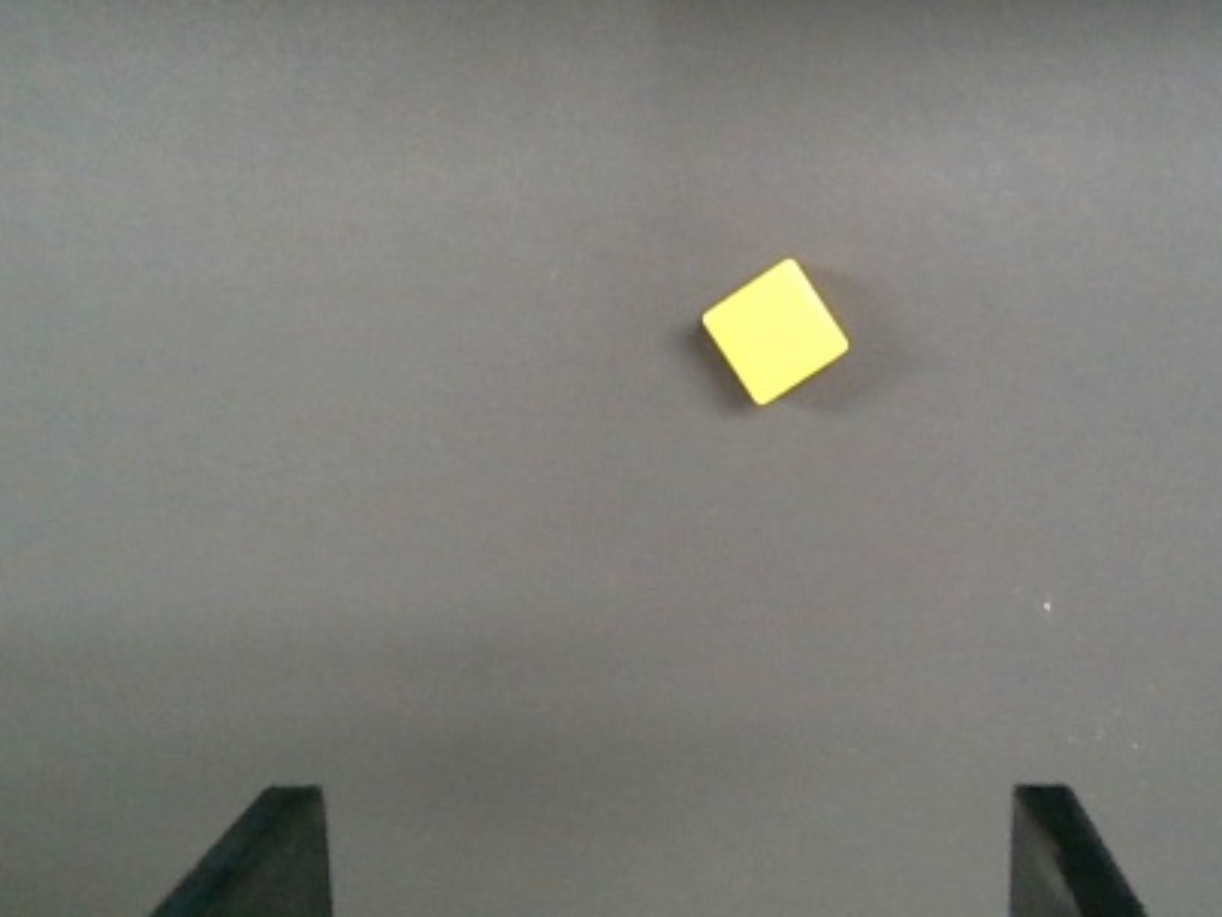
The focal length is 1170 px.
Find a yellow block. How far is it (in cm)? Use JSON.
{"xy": [770, 327], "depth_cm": 53.2}
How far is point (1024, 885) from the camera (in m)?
0.14
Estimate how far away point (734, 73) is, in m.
0.57
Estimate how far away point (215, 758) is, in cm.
62.1
